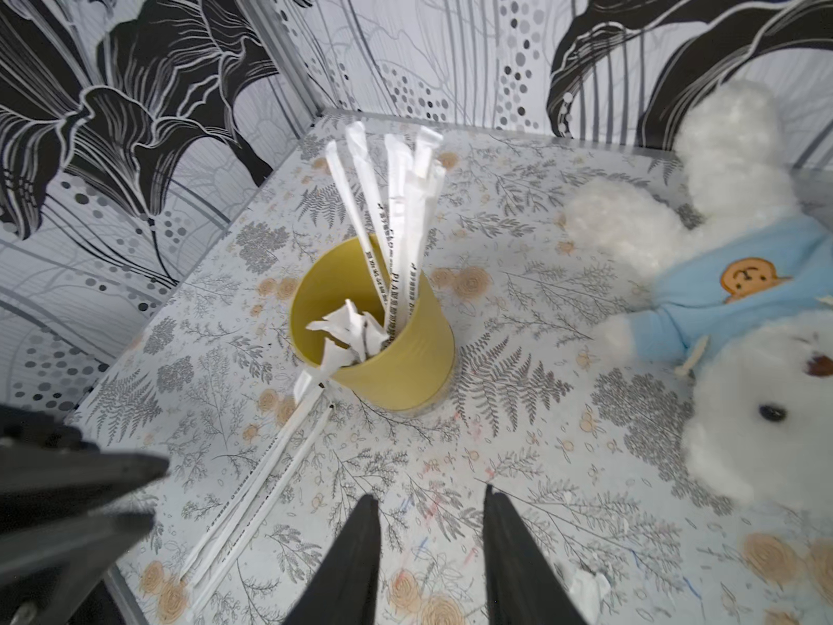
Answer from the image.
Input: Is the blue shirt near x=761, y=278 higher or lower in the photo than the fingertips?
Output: The blue shirt near x=761, y=278 is higher in the photo.
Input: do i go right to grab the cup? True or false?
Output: False.
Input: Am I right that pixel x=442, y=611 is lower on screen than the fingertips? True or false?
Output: True.
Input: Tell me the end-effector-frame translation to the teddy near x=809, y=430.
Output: The gripper should go 0.224 meters to the right, 0.064 meters down and 0.096 meters forward.
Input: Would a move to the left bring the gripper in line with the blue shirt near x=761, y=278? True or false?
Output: False.
